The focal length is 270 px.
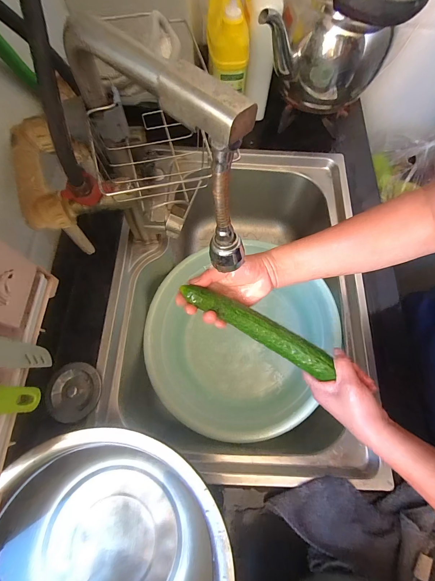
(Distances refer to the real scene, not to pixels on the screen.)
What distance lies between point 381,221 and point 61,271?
0.493 meters

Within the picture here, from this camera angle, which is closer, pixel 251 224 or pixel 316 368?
pixel 316 368

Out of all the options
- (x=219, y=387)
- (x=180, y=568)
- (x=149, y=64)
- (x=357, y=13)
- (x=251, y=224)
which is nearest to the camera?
(x=149, y=64)

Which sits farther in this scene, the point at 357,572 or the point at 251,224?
the point at 251,224

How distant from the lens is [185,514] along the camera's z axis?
332mm

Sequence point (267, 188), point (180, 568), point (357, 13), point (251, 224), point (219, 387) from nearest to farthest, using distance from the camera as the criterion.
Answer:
point (180, 568) < point (357, 13) < point (219, 387) < point (267, 188) < point (251, 224)

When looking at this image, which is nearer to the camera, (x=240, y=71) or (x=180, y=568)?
(x=180, y=568)

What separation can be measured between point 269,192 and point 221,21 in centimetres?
32.0

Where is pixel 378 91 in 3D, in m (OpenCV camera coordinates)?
(0.437, -0.538, 0.722)

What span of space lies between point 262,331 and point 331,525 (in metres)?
0.269

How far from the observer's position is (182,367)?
22.39 inches

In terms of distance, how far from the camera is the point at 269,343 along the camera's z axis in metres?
0.362

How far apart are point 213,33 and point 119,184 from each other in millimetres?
328

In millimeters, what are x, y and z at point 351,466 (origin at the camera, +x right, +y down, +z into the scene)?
(202, 264, 395)

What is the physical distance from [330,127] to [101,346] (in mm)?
658

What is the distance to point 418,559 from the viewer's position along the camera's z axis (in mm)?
323

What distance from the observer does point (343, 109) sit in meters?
0.551

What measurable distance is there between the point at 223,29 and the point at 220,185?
14.33 inches

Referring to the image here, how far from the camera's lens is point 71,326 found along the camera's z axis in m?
0.457

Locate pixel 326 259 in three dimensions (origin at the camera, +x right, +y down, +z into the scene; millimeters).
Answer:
(144, -40, 349)

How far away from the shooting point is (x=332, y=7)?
42.3 cm

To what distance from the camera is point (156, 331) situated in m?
0.564

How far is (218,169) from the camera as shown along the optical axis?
0.665 feet
